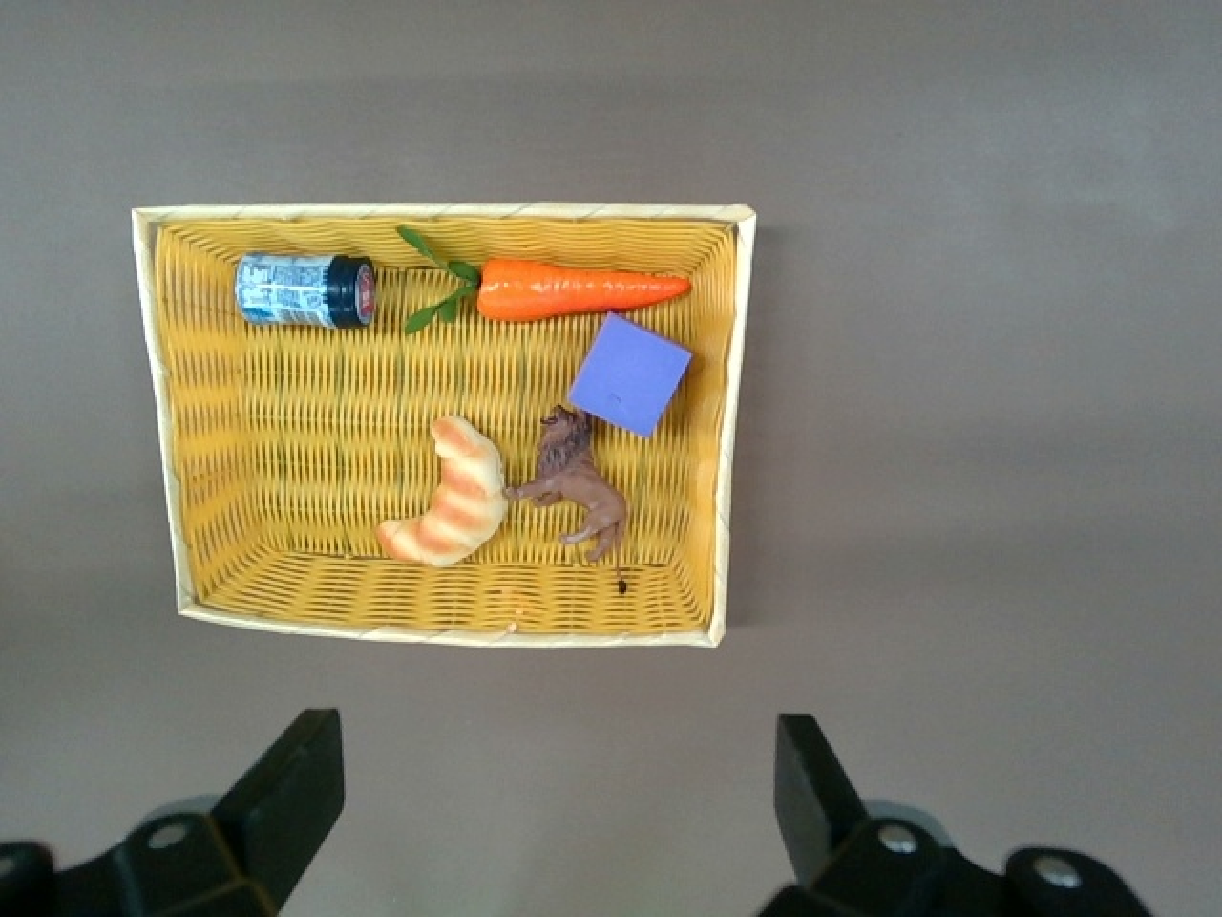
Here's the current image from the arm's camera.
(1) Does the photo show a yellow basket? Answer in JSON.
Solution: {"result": true}
